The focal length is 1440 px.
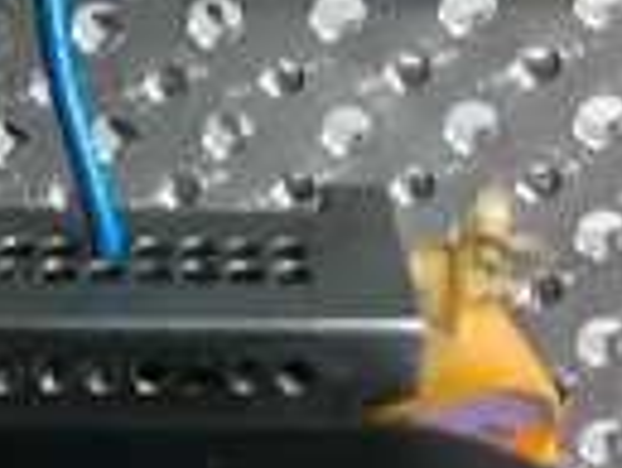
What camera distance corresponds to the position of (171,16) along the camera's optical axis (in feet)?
0.768

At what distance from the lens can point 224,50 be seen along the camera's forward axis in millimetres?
236

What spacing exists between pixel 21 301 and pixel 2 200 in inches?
5.69

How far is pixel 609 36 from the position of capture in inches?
8.97

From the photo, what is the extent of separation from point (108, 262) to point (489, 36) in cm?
12.6

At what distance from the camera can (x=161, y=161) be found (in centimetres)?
24.6

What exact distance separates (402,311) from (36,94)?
143mm

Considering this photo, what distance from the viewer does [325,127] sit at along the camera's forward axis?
0.240m

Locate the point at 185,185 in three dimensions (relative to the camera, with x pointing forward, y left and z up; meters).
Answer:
(0.248, 0.022, 0.008)

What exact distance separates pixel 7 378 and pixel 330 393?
0.026 metres

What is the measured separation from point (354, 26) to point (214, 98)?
27mm

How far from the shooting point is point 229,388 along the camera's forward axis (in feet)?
0.376

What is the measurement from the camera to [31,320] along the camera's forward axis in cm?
11.1

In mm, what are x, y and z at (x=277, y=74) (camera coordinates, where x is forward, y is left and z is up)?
(238, 6, 26)

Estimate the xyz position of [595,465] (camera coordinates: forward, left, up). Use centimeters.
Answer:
(26.3, -4.9, -4.1)

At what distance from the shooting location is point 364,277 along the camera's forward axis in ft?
0.385

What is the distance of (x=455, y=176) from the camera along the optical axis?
241 mm
